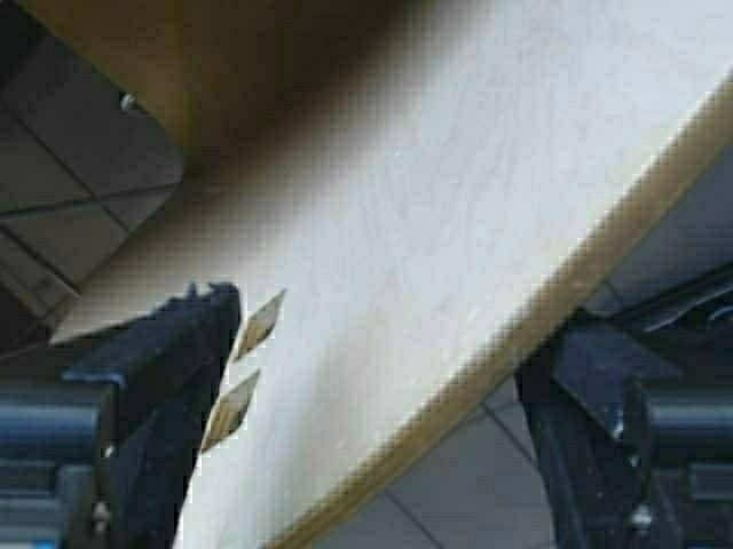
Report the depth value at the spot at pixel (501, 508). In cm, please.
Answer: That's 126.0 cm.
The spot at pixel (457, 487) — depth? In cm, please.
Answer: Its depth is about 126.1 cm.
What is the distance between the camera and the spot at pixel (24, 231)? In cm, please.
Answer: Roughly 112.6 cm from the viewpoint.
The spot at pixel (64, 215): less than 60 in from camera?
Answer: yes
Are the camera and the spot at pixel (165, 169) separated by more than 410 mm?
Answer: yes
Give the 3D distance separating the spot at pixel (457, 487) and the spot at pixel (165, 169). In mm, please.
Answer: roughly 713 mm
